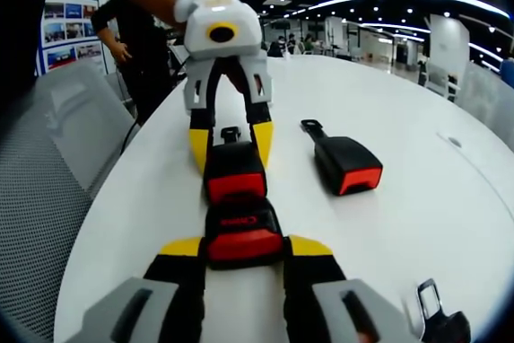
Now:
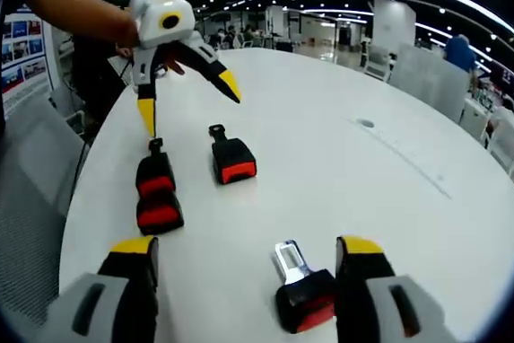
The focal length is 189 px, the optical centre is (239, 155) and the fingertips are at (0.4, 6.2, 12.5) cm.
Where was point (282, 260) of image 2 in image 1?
[419, 304]
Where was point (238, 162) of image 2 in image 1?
[362, 166]
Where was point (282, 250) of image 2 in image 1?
[420, 290]
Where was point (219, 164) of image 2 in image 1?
[338, 167]
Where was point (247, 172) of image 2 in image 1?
[368, 182]
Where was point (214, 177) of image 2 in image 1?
[322, 183]
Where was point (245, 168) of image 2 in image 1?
[369, 176]
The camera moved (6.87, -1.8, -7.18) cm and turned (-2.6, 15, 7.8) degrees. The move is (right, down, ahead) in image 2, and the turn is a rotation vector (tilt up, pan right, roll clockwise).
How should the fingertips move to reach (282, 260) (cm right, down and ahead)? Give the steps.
Same point in image 1: (419, 304)
Lens distortion: too large to triangulate
Estimated depth ~ 14.9 cm
Right of the camera ~ 3.9 cm
Down from the camera ~ 9.5 cm
From the fingertips = (right, down, depth) - fingertips = (3.9, 9.5, 14.9) - (0.4, 6.2, 12.5) = (3.5, 3.3, 2.4) cm
Would closing now pinch that exact spot? no
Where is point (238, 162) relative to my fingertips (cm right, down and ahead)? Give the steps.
Same point in image 1: (362, 166)
Lens distortion: too large to triangulate
Estimated depth ~ 23.0 cm
Right of the camera = (x - centre x) * depth / focal length = (238 - 239) * 23.0 / 189 = -0.1 cm
Down from the camera = (y - centre y) * depth / focal length = (162 - 155) * 23.0 / 189 = 0.9 cm
From the fingertips = (right, down, depth) - fingertips = (-0.1, 0.9, 23.0) - (0.4, 6.2, 12.5) = (-0.5, -5.3, 10.5) cm
Would closing now pinch that exact spot? no
